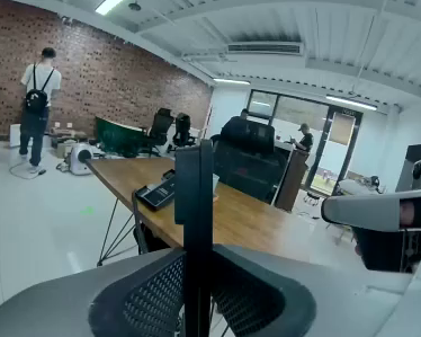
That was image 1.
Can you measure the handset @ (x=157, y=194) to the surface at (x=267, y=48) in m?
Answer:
around 2.89 m
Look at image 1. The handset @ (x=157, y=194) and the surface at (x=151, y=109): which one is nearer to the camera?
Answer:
the handset @ (x=157, y=194)
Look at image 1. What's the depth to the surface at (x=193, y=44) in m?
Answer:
around 3.13 m
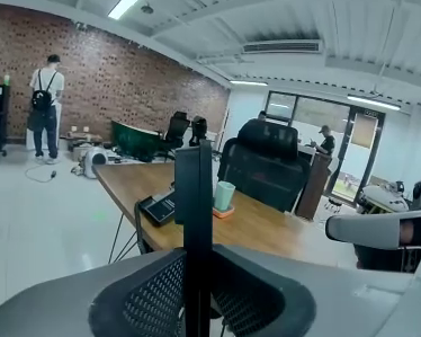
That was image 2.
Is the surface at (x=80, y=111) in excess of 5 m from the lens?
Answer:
no
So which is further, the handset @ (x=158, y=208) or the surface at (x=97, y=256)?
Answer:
the surface at (x=97, y=256)
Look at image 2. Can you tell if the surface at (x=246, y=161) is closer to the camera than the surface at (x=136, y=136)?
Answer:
yes
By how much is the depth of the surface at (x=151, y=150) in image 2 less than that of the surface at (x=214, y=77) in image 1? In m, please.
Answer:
1.36 m
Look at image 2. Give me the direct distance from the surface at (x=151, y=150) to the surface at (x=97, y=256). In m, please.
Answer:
around 2.49 m
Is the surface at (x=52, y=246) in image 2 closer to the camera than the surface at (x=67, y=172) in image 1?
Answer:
yes
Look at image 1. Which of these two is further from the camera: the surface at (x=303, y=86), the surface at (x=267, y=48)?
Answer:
the surface at (x=303, y=86)
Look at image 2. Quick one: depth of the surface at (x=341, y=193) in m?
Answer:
around 3.54 m
